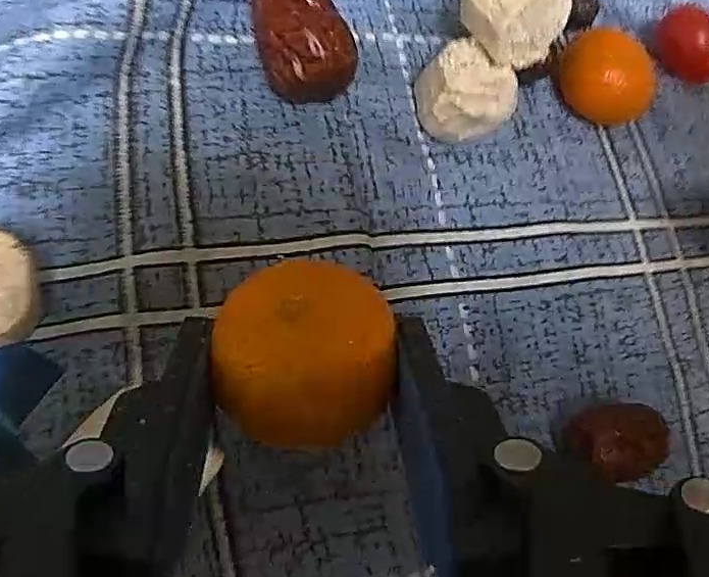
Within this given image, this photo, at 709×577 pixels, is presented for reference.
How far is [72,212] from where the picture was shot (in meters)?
0.149

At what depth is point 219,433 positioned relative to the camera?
5.62 inches

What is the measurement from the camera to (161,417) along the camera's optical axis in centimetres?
9.2

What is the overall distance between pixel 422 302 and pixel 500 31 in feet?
0.255

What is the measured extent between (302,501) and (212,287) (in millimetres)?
57

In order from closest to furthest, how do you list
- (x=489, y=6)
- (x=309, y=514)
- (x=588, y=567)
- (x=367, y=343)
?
(x=588, y=567), (x=367, y=343), (x=309, y=514), (x=489, y=6)

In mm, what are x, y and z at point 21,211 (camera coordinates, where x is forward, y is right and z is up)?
(145, -86, 17)

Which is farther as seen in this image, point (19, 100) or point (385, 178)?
point (385, 178)

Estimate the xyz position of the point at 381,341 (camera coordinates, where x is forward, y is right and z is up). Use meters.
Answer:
(0.114, 0.005, -0.010)

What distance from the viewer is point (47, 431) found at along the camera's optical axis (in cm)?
13.1

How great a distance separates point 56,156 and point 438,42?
127 mm

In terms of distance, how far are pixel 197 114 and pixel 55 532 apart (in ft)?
0.424

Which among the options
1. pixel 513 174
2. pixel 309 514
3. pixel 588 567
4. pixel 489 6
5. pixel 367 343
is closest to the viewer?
pixel 588 567

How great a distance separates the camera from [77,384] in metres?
0.137

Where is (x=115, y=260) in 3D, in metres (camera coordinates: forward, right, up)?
(0.148, -0.059, 0.006)

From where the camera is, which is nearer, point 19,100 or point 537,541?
point 537,541

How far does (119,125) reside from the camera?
0.526 feet

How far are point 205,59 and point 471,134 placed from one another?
83mm

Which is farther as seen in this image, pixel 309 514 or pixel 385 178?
pixel 385 178

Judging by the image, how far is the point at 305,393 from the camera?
0.353ft

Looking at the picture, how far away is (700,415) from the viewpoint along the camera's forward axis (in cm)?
17.5

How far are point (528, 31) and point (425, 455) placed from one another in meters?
0.131

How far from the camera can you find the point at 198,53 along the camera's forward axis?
6.89 inches
